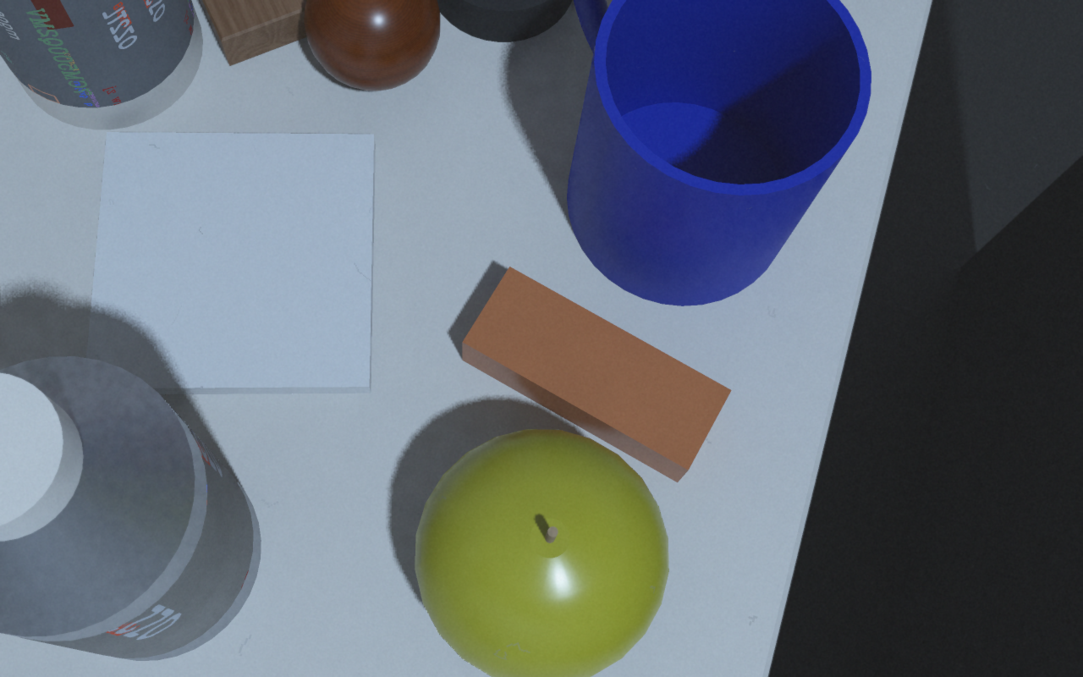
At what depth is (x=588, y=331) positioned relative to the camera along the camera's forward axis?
0.368 metres

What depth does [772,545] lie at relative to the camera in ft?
1.219

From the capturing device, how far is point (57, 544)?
0.804 ft

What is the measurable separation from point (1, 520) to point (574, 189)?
204 millimetres

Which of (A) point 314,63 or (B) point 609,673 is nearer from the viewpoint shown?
(B) point 609,673

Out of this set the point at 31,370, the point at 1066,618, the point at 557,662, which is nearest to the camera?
the point at 31,370

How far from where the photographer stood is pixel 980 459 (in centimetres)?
105.3

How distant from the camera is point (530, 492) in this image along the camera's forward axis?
1.015 ft

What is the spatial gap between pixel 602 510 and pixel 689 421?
62 millimetres

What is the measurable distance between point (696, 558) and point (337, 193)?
158mm

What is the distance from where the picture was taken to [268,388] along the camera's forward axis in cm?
36.9

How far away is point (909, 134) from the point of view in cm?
133.6

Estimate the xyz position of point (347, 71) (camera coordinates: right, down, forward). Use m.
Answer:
(-0.060, -0.082, 0.382)

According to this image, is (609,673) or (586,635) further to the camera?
(609,673)

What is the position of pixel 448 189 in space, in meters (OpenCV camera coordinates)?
(-0.030, -0.048, 0.400)

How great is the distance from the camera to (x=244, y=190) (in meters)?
0.387

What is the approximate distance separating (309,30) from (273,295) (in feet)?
0.272
